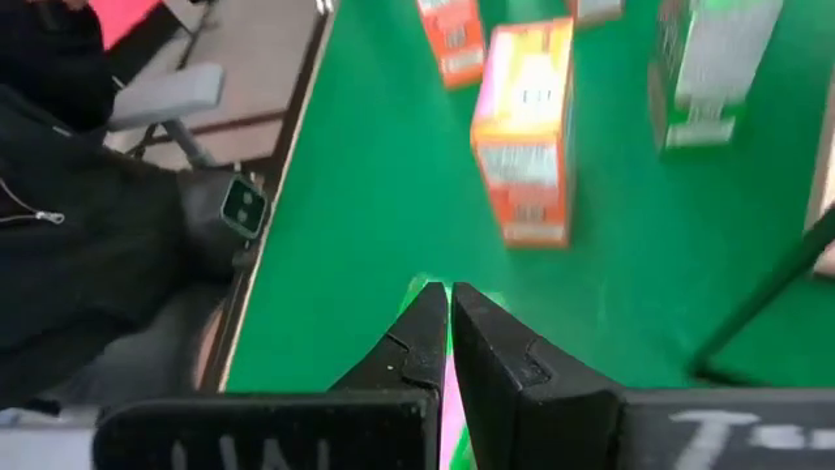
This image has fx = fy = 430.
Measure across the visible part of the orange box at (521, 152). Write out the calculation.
True size ≈ 13.7 cm
Edge pixels: (521, 247), (523, 24)
Apparent size = √((523 - 521)² + (247 - 24)²) = 223 px
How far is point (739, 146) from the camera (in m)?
0.273
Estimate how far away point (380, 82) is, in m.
0.424
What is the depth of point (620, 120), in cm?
31.1
